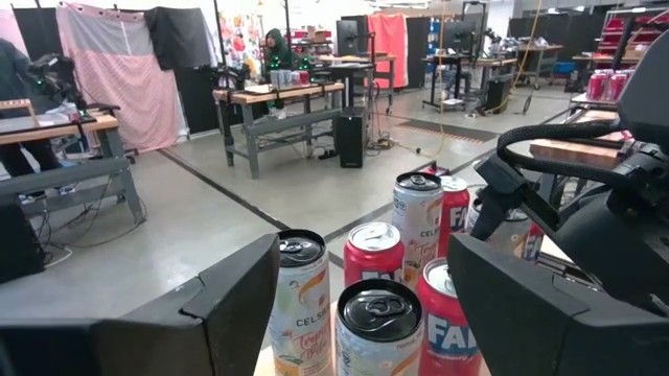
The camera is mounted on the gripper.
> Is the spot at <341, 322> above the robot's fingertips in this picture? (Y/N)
N
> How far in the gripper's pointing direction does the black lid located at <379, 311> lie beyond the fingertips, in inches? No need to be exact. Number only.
3
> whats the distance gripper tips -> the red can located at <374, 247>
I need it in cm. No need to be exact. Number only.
23
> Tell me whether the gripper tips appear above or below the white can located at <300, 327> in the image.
above
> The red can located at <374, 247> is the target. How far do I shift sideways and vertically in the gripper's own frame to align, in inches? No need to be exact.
1 to the right / 4 down
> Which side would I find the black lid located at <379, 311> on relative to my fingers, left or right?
right
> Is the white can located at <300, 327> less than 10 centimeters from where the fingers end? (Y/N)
N
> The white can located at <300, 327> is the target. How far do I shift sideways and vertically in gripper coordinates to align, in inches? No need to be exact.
2 to the left / 6 down
